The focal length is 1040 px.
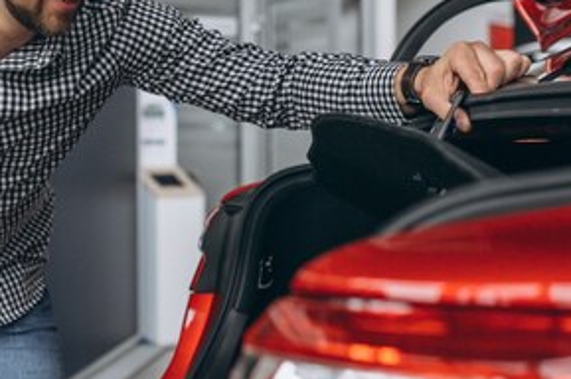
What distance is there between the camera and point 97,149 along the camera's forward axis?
513cm

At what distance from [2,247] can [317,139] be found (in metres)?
0.80

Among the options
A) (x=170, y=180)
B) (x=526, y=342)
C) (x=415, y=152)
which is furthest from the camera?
(x=170, y=180)

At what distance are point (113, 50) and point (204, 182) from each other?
25.8ft

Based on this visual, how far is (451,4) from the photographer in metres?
1.73

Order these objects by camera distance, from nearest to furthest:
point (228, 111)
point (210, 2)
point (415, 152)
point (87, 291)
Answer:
point (415, 152), point (228, 111), point (87, 291), point (210, 2)

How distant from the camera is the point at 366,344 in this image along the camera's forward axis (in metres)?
0.65

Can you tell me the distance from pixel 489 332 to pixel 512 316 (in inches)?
0.7

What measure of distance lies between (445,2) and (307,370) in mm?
1175

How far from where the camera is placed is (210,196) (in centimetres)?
964

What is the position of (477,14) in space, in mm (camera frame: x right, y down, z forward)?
(2084, -1914, 11506)

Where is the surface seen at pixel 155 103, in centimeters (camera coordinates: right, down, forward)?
(-92, -60, 724)

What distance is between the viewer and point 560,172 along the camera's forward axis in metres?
0.73

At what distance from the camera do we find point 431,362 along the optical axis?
0.63 m

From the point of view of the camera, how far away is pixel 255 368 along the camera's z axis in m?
0.71

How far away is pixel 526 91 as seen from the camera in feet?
3.56

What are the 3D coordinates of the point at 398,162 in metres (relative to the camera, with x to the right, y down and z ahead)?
(0.11, -0.03, 1.07)

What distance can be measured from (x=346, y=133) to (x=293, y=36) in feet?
27.9

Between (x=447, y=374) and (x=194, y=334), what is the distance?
2.49ft

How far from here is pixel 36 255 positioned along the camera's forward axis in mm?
1864

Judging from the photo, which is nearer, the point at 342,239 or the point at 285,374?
the point at 285,374

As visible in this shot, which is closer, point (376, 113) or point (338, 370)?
point (338, 370)

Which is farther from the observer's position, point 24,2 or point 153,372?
point 153,372
